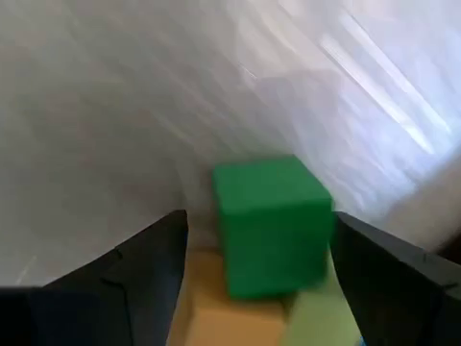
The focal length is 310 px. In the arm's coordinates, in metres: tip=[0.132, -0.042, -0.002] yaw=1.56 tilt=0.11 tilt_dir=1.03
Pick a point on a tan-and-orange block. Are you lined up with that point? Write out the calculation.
Tan-and-orange block: pixel (216, 321)
Where the gripper would land: (259, 227)
Gap right in the image ~ -0.017 m
Gap up in the image ~ -0.015 m
Image right, in the arm's axes = (cos(yaw), sin(yaw)) = (cos(1.56), sin(1.56)) = (0.011, 1.000)
Image up, in the arm's axes = (-sin(yaw), cos(yaw)) = (-1.000, 0.011)
Move = gap right * image right + gap up * image up = -0.017 * (0.011, 1.000) + (-0.015) * (-1.000, 0.011) = (0.015, -0.017) m
New position = tip + move = (0.132, -0.042) + (0.015, -0.017) = (0.147, -0.059) m
Length of the move = sqrt(0.015**2 + (-0.017)**2) = 0.023 m
Lined up (within 0.02 m)? 0.023 >= 0.02, so no
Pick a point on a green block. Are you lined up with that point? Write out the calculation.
Green block: pixel (274, 198)
Where the gripper would land: (259, 227)
Gap right in the image ~ 0.000 m
Gap up in the image ~ 0.021 m
Image right, in the arm's axes = (cos(yaw), sin(yaw)) = (cos(1.56), sin(1.56)) = (0.011, 1.000)
Image up, in the arm's axes = (-sin(yaw), cos(yaw)) = (-1.000, 0.011)
Move = gap right * image right + gap up * image up = 0.000 * (0.011, 1.000) + 0.021 * (-1.000, 0.011) = (-0.021, 0.000) m
New position = tip + move = (0.132, -0.042) + (-0.021, 0.000) = (0.111, -0.042) m
Length of the move = sqrt((-0.021)**2 + 0.000**2) = 0.021 m
Lined up (within 0.02 m)? 0.021 >= 0.02, so no
